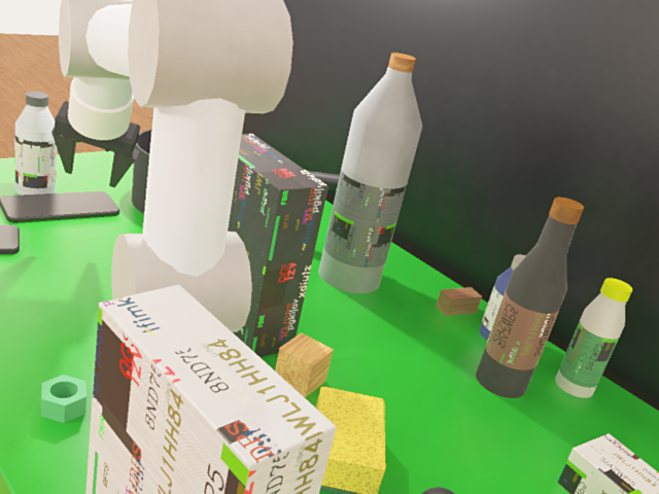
| sensor-to-block at (x=304, y=363) distance (mm) | 719 |
| the bottle at (x=594, y=340) z-depth (mm) | 807 |
| distance camera to the nut at (x=63, y=398) (mm) | 626 |
| the sponge at (x=353, y=442) range from camera (mm) | 625 |
| distance from camera to the point at (x=614, y=310) (mm) | 795 |
